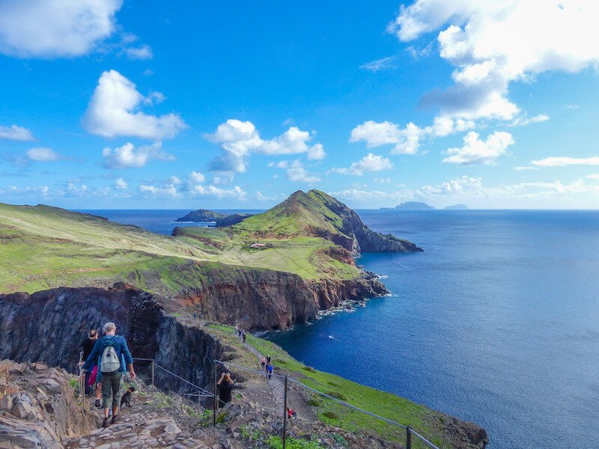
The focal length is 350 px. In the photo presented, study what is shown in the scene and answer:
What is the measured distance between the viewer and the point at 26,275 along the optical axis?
66.5m

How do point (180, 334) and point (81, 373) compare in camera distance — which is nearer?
point (81, 373)

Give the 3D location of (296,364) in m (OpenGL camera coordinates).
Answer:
(-0.37, -19.98, -49.12)

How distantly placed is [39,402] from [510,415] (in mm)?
60258

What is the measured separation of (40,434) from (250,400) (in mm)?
15996

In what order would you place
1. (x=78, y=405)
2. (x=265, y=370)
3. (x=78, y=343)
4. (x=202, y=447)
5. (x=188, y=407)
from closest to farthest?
(x=202, y=447)
(x=78, y=405)
(x=188, y=407)
(x=265, y=370)
(x=78, y=343)

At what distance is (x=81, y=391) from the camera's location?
15633 mm

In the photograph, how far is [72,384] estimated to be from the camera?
1741cm

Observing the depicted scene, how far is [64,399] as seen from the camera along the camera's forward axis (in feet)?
43.0

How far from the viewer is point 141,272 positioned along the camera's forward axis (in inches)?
3098

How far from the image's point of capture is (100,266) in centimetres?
7994

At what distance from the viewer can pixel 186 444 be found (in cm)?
1188

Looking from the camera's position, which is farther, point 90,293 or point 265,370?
point 90,293

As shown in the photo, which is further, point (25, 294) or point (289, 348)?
point (289, 348)

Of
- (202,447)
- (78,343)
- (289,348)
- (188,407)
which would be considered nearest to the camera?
(202,447)

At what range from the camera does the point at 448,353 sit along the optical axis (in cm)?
7206

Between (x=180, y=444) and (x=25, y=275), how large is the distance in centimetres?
7318

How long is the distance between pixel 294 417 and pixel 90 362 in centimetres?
1097

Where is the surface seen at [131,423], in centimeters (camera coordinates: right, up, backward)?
(-637, -753, -1307)

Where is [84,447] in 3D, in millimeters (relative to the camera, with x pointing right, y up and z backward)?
(-6696, -6977, -10773)

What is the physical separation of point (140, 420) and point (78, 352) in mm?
48514

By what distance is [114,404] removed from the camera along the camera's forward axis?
510 inches

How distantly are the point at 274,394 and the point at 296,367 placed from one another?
2040 cm
